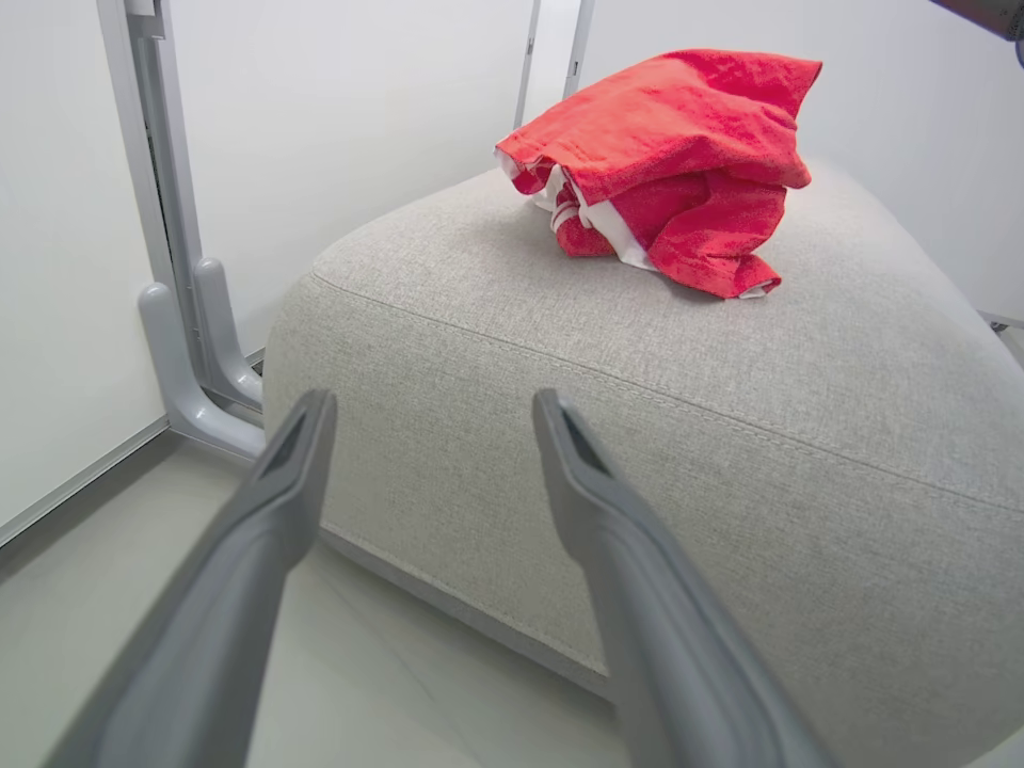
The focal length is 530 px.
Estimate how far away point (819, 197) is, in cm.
58.6
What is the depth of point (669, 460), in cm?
28.6
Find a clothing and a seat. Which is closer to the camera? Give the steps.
Clothing: pixel (677, 149), depth ≈ 30.9 cm
Seat: pixel (731, 426), depth ≈ 27.8 cm
Comparison: 27.8 < 30.9
Answer: seat
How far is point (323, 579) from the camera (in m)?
0.549
